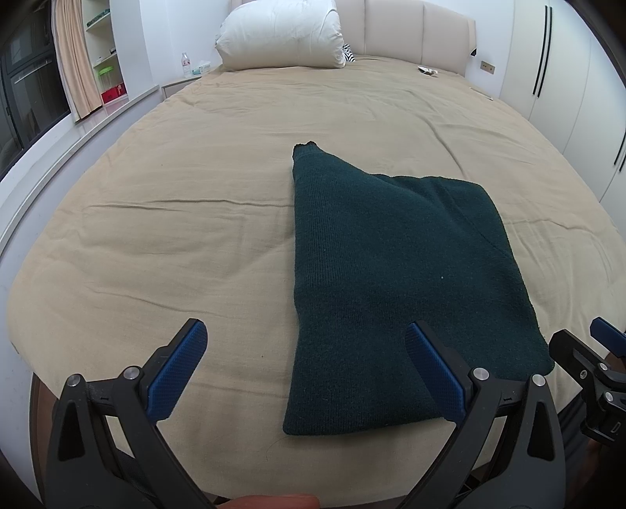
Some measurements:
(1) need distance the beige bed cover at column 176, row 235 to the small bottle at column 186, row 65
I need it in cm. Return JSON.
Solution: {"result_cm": 183.6}
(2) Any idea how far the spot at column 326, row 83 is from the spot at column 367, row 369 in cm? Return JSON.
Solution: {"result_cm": 88.2}
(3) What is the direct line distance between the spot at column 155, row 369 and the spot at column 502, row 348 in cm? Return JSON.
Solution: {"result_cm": 26.1}
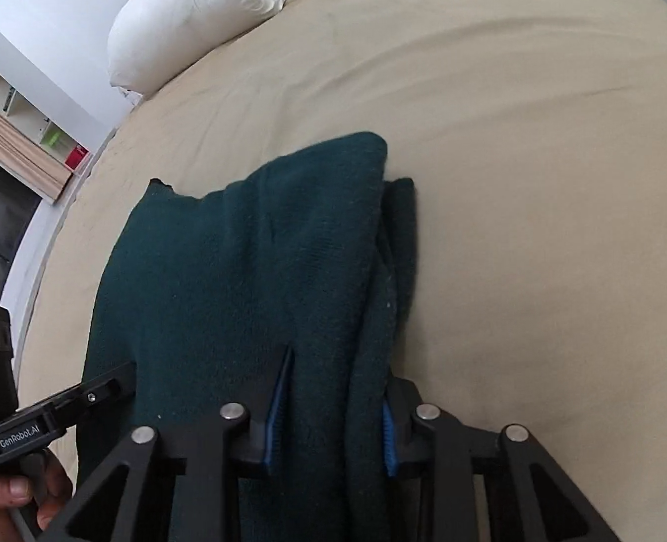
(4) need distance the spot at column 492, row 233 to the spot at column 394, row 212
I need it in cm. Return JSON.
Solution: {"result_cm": 5.2}
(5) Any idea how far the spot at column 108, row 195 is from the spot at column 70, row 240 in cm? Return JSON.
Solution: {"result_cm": 22.1}
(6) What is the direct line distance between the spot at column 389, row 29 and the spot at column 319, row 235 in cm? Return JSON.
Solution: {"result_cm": 35.0}
